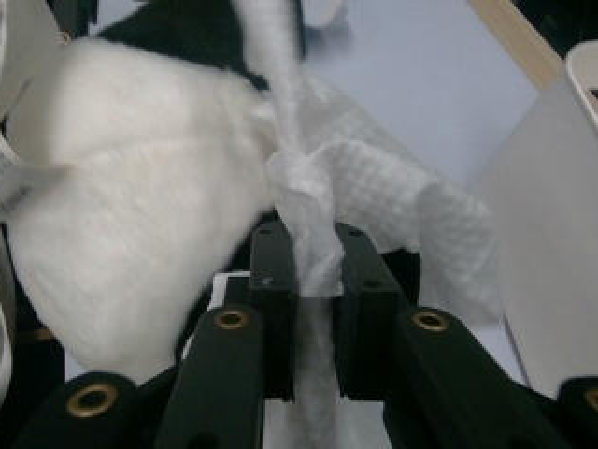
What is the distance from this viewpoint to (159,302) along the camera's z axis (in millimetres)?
108

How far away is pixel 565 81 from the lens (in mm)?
259

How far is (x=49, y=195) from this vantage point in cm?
11.1

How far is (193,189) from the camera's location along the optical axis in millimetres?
114

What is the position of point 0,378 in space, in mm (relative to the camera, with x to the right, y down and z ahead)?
(-246, 128, 312)

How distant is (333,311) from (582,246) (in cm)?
22.9

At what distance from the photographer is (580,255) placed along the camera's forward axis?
25.4 cm

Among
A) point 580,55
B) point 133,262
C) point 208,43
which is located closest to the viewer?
point 133,262

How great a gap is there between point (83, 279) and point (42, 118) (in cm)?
5.4

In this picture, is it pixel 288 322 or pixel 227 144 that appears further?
pixel 227 144

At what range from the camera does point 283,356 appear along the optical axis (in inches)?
3.00

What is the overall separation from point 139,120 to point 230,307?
74 millimetres

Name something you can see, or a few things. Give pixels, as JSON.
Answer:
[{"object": "twisted white wipe", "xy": [337, 197]}]

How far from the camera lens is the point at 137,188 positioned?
0.111 meters

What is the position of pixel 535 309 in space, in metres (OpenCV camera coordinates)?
(0.164, 0.059, 0.296)

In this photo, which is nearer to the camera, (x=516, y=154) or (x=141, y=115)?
(x=141, y=115)

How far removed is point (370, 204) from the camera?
11.2 cm
